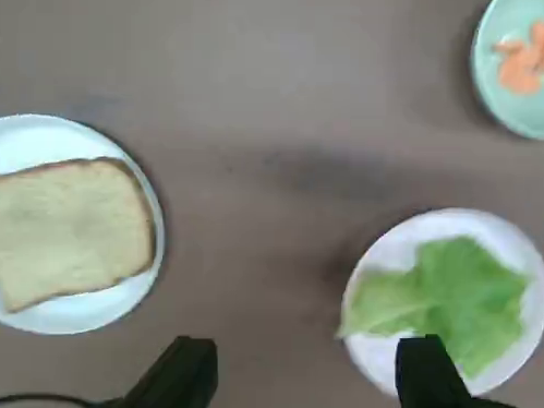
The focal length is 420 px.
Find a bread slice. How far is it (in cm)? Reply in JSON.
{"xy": [69, 224], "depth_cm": 33.5}
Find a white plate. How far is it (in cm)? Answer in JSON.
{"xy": [21, 141], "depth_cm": 33.5}
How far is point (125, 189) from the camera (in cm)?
33.2
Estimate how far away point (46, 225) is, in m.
0.334
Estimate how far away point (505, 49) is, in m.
0.333
